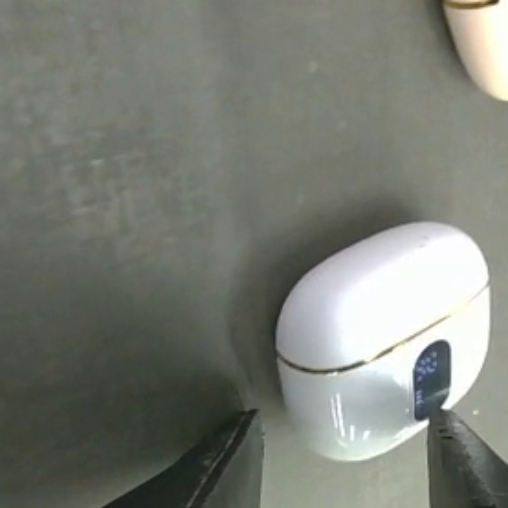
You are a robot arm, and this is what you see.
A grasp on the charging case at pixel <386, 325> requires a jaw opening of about 5cm.
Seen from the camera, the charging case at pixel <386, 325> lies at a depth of 14cm.
